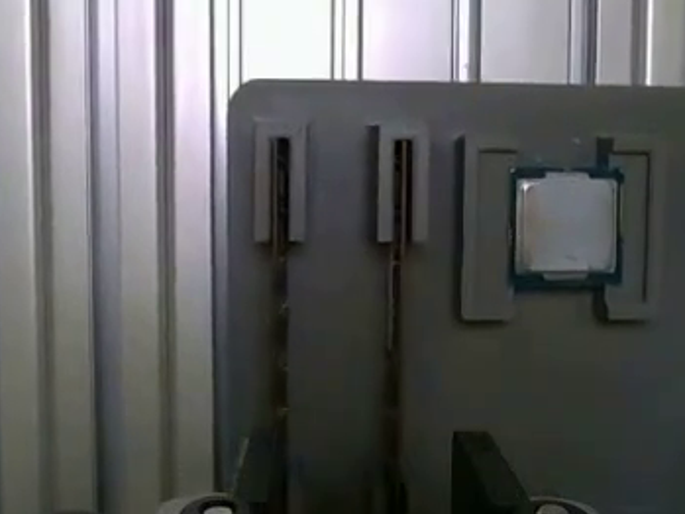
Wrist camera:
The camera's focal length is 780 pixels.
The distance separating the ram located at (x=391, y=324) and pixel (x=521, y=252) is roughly 1.8 in.
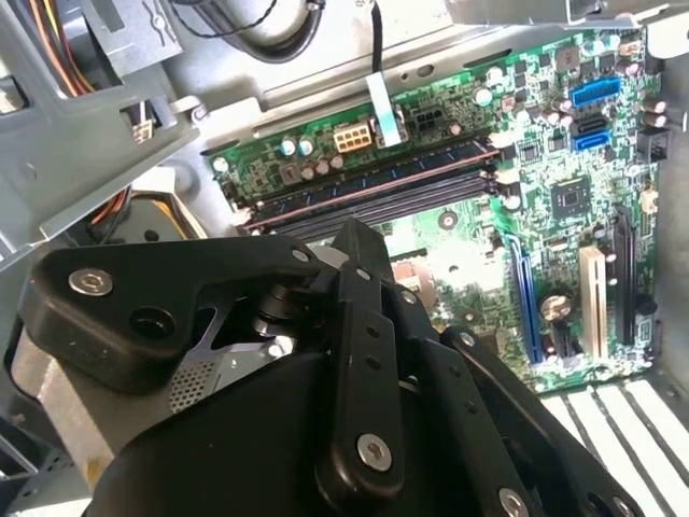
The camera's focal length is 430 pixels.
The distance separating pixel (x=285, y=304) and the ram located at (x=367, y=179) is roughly 5.1 in.
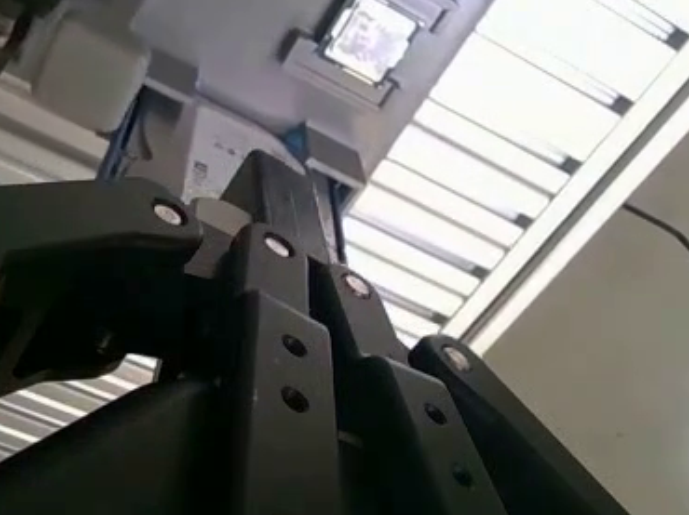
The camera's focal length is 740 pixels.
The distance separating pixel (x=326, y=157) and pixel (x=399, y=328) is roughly 6.0 in.
